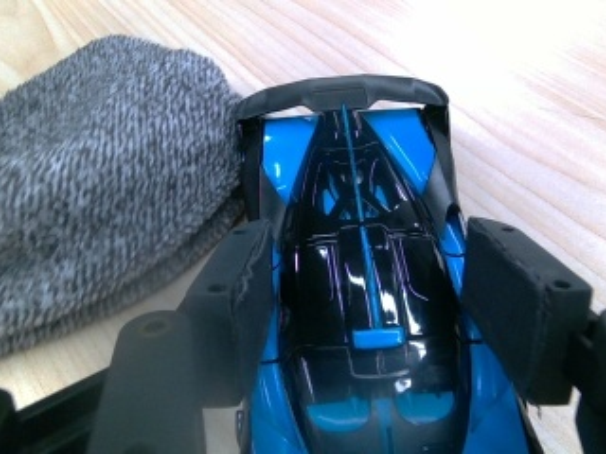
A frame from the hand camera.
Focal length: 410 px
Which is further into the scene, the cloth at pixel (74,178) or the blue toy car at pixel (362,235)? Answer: the cloth
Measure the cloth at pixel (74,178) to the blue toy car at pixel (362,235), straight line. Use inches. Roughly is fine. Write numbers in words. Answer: three inches
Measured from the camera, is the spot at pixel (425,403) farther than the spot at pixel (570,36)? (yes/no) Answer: no
